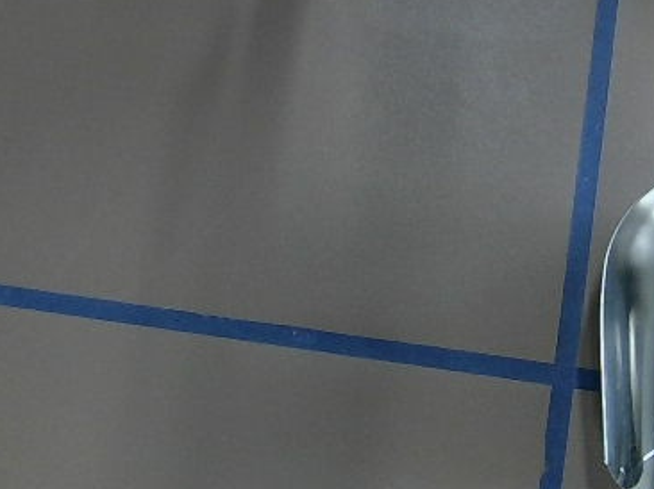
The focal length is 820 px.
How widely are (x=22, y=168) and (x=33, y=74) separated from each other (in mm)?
49

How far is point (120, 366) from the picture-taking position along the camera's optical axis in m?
0.391

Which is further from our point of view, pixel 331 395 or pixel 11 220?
pixel 11 220

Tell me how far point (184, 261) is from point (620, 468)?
22.1 centimetres

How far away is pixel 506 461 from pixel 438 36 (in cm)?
20.8

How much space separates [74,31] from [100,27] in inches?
0.54

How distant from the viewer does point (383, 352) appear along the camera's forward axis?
1.254 ft

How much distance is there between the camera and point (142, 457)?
1.251 feet

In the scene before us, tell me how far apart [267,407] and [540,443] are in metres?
0.127

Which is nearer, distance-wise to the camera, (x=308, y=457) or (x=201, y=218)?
(x=308, y=457)

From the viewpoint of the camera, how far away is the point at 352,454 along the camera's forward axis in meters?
0.373

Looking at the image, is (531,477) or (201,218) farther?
(201,218)

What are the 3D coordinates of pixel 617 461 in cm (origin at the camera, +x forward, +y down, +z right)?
(35.0, 9.5, 12.7)

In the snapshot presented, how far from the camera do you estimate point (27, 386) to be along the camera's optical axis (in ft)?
1.288

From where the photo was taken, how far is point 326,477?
37.2cm

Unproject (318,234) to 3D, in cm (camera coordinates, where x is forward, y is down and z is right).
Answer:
(39.6, -0.5, -0.4)

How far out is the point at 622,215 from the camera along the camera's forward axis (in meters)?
0.386

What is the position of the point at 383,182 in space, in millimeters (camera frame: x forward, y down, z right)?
(399, -30, 27)

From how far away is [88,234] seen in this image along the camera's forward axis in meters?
0.406

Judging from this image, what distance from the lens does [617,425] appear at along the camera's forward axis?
0.351 metres

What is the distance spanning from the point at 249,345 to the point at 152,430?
6.0cm
